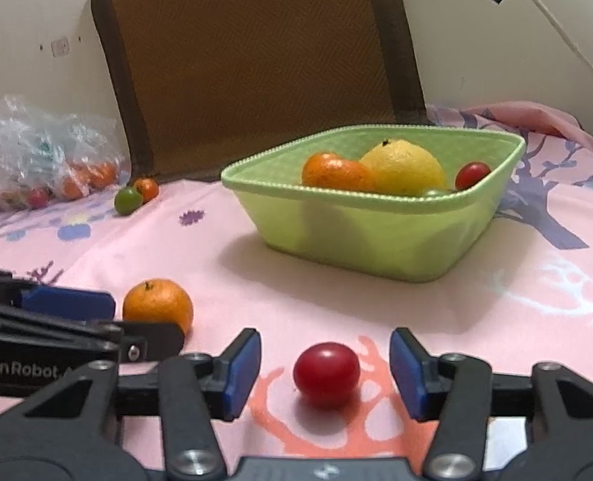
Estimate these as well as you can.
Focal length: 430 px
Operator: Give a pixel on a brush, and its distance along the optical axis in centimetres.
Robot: brush not found
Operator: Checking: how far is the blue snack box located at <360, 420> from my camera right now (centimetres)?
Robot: not in this picture
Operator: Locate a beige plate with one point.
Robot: can't see any beige plate
Operator: Find a small red fruit and give the pixel.
Robot: <326, 375>
Operator: Check whether the camera can see a green fruit. Reply YES or NO.
Robot: YES
